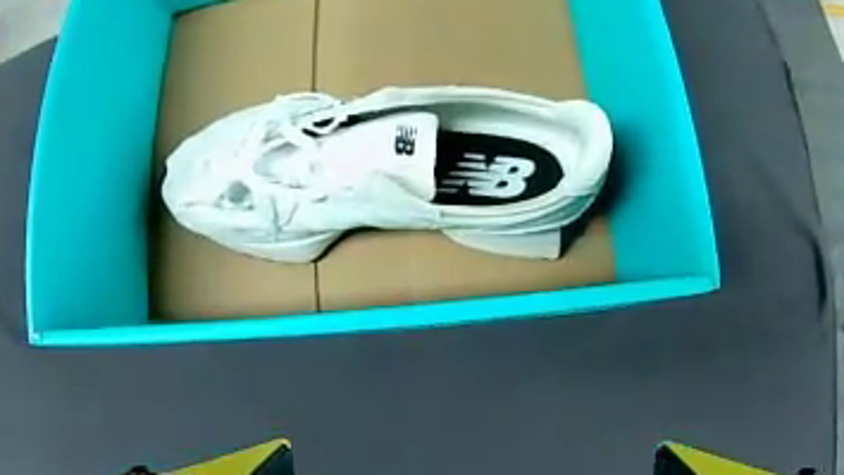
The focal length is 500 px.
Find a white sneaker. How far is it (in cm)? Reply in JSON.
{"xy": [494, 168], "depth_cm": 30.4}
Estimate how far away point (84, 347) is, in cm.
32.7
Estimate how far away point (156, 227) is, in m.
0.34
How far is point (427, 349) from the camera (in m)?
0.34
